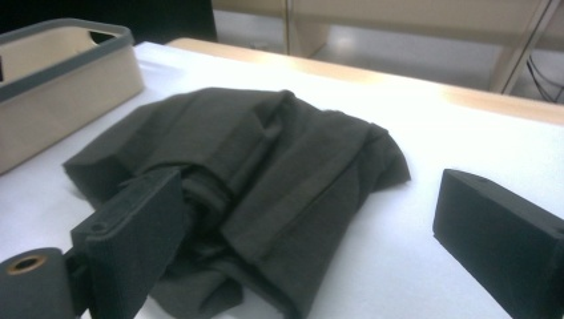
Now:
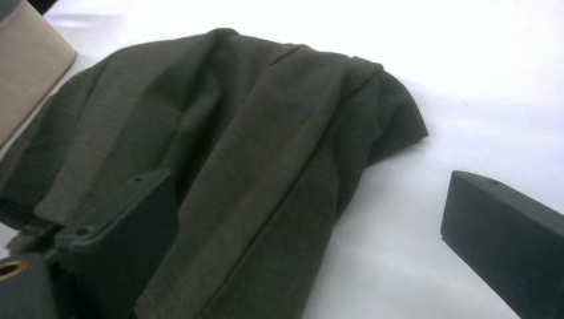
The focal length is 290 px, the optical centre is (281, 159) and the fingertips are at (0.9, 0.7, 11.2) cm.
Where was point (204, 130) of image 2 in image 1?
[273, 144]
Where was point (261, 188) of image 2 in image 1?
[315, 178]
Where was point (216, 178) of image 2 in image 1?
[287, 167]
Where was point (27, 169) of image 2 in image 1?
[134, 143]
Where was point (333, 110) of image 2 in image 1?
[360, 147]
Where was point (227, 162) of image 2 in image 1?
[295, 160]
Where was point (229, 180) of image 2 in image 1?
[295, 170]
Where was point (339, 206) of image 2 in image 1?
[358, 204]
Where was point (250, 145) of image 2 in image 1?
[310, 154]
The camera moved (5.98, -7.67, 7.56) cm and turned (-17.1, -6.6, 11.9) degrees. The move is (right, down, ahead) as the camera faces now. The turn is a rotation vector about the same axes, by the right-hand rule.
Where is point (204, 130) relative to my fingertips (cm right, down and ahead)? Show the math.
In image 1: (273, 144)
Lens distortion: small
With the camera's turn undone = (273, 144) rotated by (17.1, 6.6, -11.9) degrees = (294, 52)
Shift in x = 294 - 204 = 90 px
Pixels from centre = 294 - 281 = 13 px
Depth = (focal length × move right - pixels from centre × move ahead) / shift = (290 × 5.98 - 13 × 7.56) / 90 = (1734.2 - 98.28) / 90 = 1635.92 / 90 = 18.2 cm
Right of the camera = (x - centre x) × depth / focal length = (204 - 281) × 18.2 / 290 = -4.8 cm
Down from the camera = (y - centre y) × depth / focal length = (130 - 159) × 18.2 / 290 = -1.8 cm
Offset = (right, down, depth) - fingertips = (-4.8, -1.8, 18.2) - (0.9, 0.7, 11.2) = (-5.7, -2.5, 7.0) cm
Is that point where the fingertips would close? no
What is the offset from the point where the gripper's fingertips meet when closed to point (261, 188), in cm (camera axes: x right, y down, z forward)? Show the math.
In image 1: (315, 178)
Lens distortion: small
With the camera's turn undone = (315, 178) rotated by (17.1, 6.6, -11.9) degrees = (345, 79)
Shift in y = 79 - 188 = -109 px
Pixels from centre = 79 - 159 = -80 px
Depth = (focal length × move down - pixels from centre × move ahead) / shift = (290 × (-7.67) - (-80) × 7.56) / (-109) = (-2224.3 - (-604.8)) / (-109) = -1619.5 / (-109) = 14.9 cm
Right of the camera = (x - centre x) × depth / focal length = (261 - 281) × 14.9 / 290 = -1.0 cm
Down from the camera = (y - centre y) × depth / focal length = (188 - 159) × 14.9 / 290 = 1.5 cm
Offset = (right, down, depth) - fingertips = (-1.0, 1.5, 14.9) - (0.9, 0.7, 11.2) = (-1.9, 0.8, 3.7) cm
Is that point where the fingertips would close? no
